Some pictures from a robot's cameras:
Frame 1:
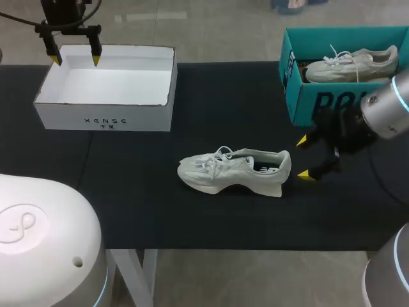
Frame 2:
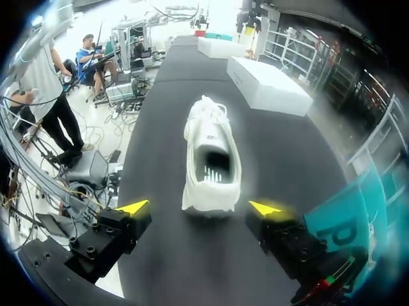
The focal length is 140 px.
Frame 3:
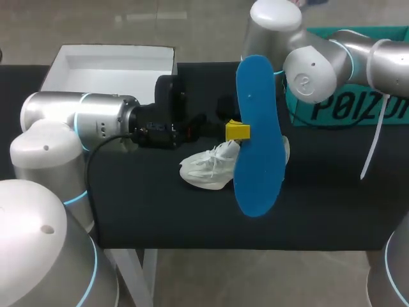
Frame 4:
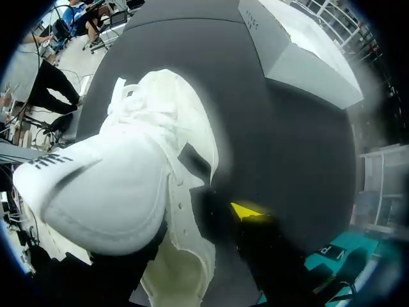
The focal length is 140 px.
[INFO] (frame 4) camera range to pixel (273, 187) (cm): 17.7
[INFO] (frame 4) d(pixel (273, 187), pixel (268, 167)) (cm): 3.1
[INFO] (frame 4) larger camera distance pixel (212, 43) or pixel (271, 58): pixel (212, 43)
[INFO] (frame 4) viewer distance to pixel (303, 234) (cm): 16.6
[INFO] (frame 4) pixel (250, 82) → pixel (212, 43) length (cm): 12.2
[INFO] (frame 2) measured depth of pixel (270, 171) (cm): 28.3
